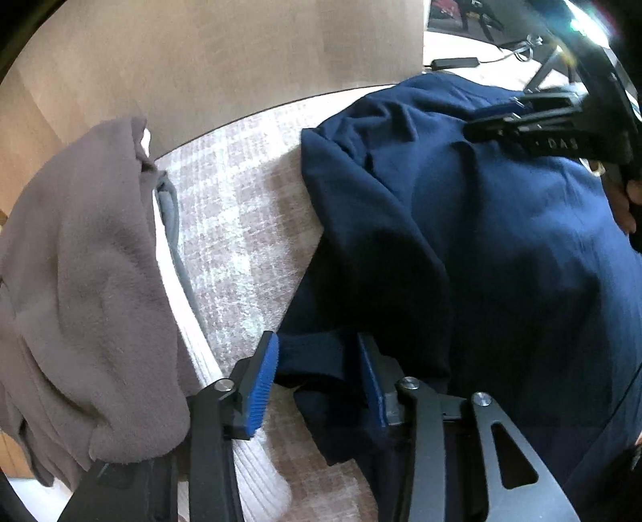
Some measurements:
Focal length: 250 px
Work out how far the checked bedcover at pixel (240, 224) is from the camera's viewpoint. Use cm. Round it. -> I'd estimate 16 cm.
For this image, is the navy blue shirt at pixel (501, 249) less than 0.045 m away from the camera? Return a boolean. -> False
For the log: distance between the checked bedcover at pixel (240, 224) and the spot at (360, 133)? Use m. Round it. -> approx 0.10 m
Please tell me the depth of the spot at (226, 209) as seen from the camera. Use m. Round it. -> It's about 0.16 m away.
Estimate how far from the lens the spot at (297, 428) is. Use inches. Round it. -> Maybe 5 in.
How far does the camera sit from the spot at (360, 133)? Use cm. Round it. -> Approximately 15 cm.
